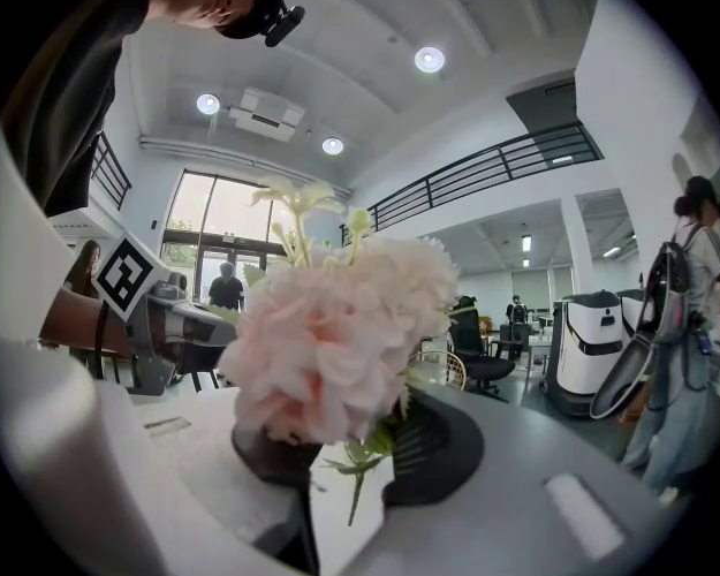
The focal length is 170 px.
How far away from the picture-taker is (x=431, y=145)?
122.14 inches

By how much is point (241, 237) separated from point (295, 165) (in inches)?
101.58

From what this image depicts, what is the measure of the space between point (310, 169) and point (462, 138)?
4.130 meters

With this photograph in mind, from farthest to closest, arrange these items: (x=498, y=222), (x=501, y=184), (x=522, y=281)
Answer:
(x=522, y=281) → (x=498, y=222) → (x=501, y=184)

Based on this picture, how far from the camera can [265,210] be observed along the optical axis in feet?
14.414

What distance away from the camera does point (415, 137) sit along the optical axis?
3.384 meters

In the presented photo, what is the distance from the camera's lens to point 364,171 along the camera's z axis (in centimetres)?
468.8

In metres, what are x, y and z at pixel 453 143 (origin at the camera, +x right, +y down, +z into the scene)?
(1.913, -2.983, 2.717)

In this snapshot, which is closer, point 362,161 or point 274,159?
point 274,159

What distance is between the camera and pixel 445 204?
2.768 m

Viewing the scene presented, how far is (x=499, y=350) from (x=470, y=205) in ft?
7.332

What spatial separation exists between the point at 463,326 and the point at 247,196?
18.722 feet

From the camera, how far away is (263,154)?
12.025 feet

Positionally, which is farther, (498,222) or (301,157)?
(301,157)

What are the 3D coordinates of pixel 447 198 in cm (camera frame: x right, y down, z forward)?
(166.4, -170.6, 290.5)

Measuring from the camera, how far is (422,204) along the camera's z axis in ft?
10.718

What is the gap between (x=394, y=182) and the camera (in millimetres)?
3941

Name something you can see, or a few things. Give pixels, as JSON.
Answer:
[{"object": "blooms", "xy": [338, 340]}]
